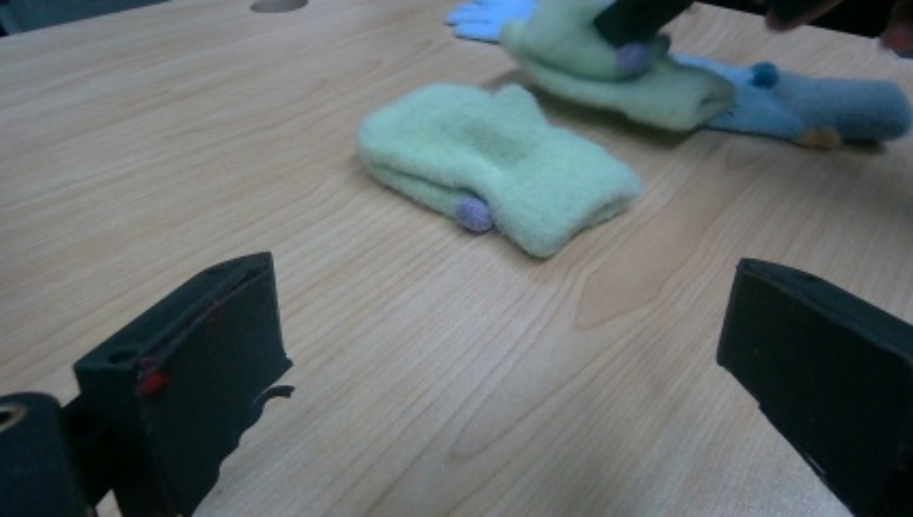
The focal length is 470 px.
the green mitten at (461, 145) tip-to-tip length = 10.9 cm.
the blue glove at (468, 22) → the green mitten at (461, 145) length = 20.1 cm.
the blue glove at (468, 22)/the green mitten at (461, 145) farther from lens = The blue glove.
